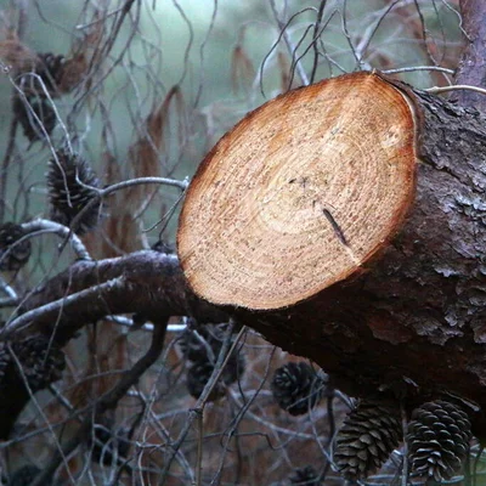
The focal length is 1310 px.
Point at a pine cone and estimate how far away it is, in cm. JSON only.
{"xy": [72, 191], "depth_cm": 123.9}
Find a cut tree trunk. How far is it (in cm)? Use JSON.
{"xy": [425, 267], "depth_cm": 83.7}
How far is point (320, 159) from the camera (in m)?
0.88
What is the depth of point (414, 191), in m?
0.83
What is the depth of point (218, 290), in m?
0.87
